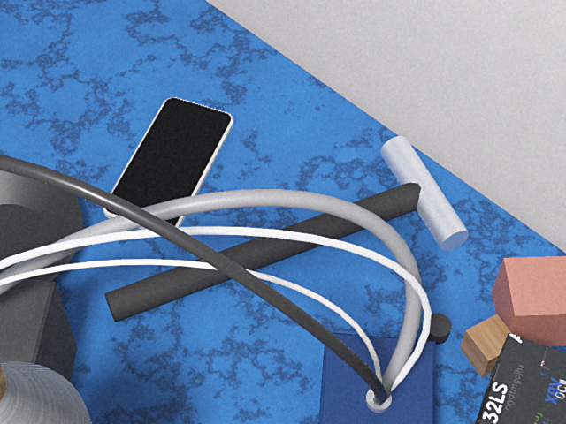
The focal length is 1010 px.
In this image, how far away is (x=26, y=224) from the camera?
2.829 feet

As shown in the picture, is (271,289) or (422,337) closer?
(271,289)

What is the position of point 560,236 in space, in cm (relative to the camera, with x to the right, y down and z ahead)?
(34.8, 3.0, 127.1)

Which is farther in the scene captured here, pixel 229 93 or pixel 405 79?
pixel 405 79

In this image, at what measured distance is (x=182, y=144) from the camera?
0.909 metres

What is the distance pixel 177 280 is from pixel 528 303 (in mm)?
274

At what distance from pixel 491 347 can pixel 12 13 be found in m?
0.576

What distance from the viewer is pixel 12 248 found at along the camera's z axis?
0.848 metres

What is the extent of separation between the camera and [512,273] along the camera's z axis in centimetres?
78.5

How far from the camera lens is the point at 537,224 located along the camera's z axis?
1290 millimetres

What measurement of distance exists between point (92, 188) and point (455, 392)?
0.388 metres

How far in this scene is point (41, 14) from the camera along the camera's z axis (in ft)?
3.318

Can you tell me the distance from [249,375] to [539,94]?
53.8cm

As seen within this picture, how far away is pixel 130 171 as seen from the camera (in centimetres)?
89.1

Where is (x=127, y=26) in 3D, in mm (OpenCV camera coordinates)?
(-154, -184, 1004)

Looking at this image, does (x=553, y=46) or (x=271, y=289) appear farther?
(x=553, y=46)

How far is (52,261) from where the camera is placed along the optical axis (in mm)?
648
